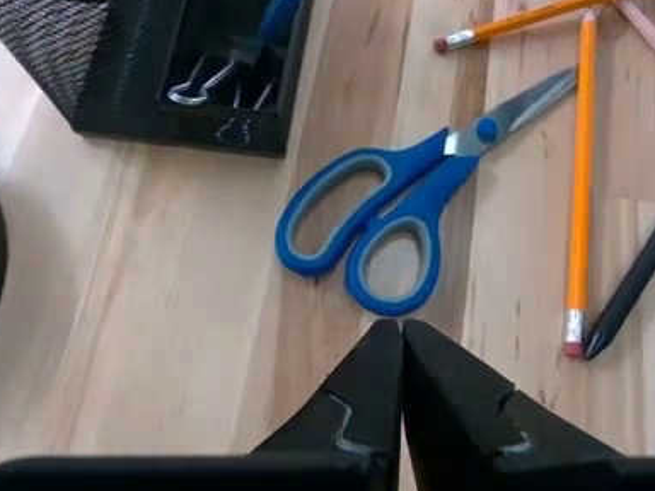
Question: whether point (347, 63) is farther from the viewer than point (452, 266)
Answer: Yes

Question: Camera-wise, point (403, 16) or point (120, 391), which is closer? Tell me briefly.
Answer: Point (120, 391), I think.

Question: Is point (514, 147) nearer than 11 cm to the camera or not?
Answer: No

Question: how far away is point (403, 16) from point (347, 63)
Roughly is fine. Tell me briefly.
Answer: Approximately 4 cm.

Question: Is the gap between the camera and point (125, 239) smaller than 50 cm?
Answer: Yes

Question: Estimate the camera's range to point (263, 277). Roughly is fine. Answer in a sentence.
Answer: It's about 25 cm away.

